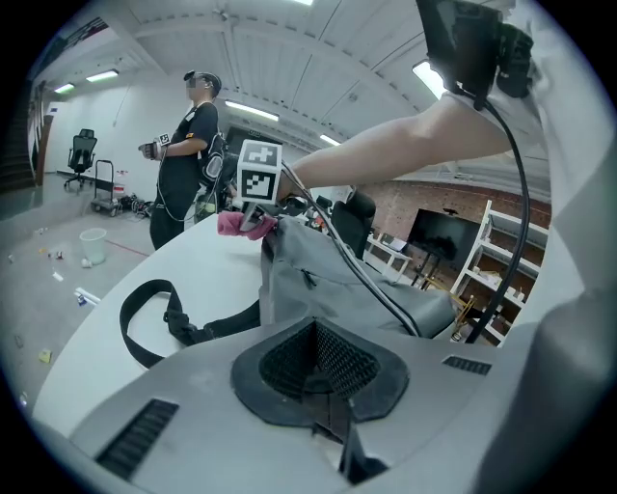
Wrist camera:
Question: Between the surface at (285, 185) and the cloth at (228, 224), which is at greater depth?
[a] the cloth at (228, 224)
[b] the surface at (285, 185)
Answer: [a]

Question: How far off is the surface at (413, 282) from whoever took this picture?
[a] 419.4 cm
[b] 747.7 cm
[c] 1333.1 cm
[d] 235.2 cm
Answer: [d]

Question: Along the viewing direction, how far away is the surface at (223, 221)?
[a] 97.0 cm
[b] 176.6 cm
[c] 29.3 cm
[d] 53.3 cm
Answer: [c]

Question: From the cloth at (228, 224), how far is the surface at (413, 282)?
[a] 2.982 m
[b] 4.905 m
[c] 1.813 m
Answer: [a]

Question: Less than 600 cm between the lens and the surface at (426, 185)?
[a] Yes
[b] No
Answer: [a]

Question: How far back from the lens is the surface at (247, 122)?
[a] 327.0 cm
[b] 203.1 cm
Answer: [a]

